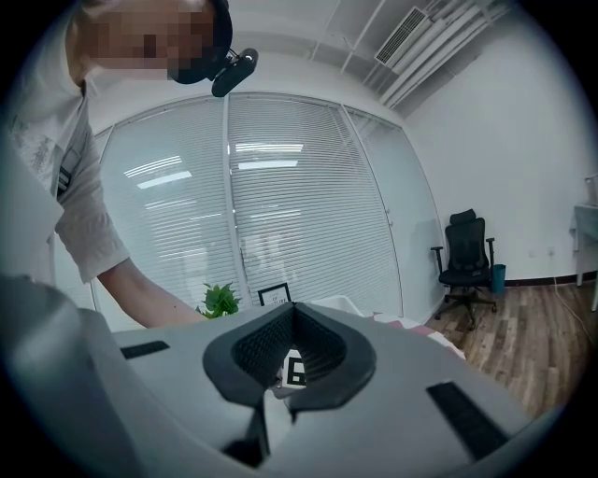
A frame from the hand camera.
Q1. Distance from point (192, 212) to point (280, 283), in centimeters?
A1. About 62.4 cm.

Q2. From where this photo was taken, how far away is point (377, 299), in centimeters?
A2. About 90.3 cm.

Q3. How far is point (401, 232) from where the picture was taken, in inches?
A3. About 42.0 in.

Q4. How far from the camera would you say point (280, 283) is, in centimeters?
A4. About 73.1 cm.

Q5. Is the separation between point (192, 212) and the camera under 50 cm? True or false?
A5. False.

